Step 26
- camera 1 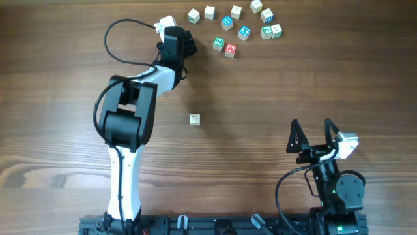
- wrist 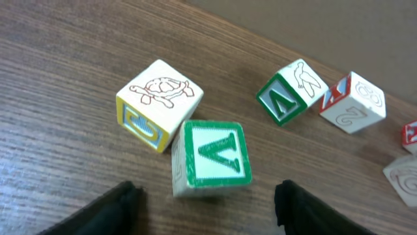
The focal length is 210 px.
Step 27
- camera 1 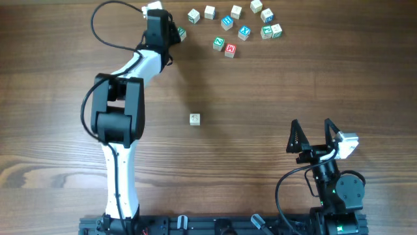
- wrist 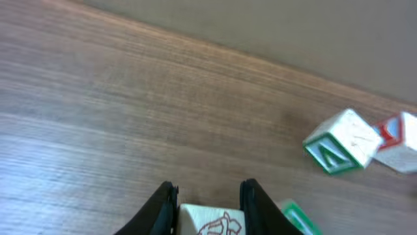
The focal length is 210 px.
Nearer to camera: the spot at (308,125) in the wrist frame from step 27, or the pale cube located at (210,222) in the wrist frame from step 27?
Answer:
the pale cube located at (210,222) in the wrist frame from step 27
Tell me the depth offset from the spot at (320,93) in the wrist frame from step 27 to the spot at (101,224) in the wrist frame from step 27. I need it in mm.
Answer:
-82mm
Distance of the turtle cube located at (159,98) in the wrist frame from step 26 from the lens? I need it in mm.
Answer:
101mm
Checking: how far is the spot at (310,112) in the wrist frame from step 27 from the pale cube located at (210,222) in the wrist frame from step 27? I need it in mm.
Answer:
135mm
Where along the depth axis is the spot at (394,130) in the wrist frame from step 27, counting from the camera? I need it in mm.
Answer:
154mm
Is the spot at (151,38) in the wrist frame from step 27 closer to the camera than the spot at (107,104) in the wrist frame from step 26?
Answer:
no
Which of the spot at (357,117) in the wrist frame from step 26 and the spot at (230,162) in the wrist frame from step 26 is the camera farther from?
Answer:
the spot at (357,117) in the wrist frame from step 26
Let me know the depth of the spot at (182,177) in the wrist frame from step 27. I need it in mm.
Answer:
131mm
